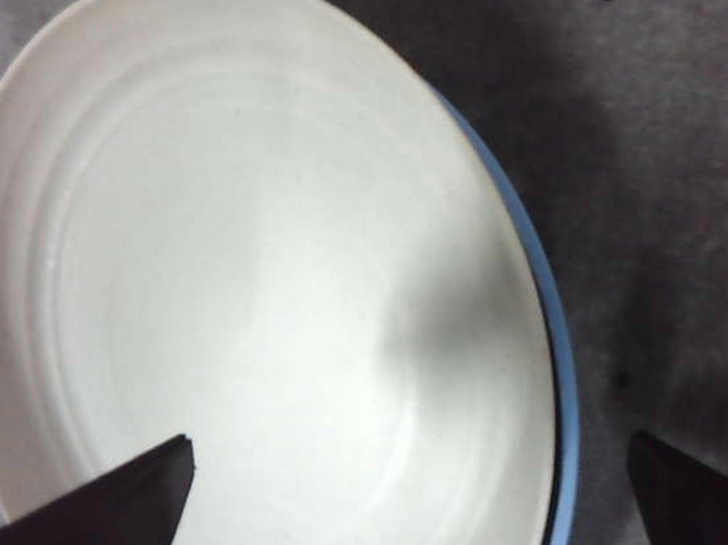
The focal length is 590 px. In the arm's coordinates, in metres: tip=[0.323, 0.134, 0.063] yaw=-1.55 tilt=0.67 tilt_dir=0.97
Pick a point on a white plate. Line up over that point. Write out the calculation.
White plate: pixel (252, 252)
Spot straight below the gripper: (473, 430)
Gap right in the picture ≈ -0.072 m
Gap up in the picture ≈ 0.047 m
Picture right, in the arm's axes = (cos(yaw), sin(yaw)) = (cos(-1.55), sin(-1.55)) = (0.021, -1.000)
Picture up, in the arm's axes = (-sin(yaw), cos(yaw)) = (1.000, 0.021)
Move = gap right · picture right + gap up · picture up = -0.072 · (0.021, -1.000) + 0.047 · (1.000, 0.021) = (0.045, 0.073) m
Goal = tip + move = (0.323, 0.134) + (0.045, 0.073) = (0.368, 0.207) m
Distance to move = √(0.045² + 0.073²) = 0.086 m
Lined up before moving (within 0.02 m)? 0.086 ≥ 0.02, so no
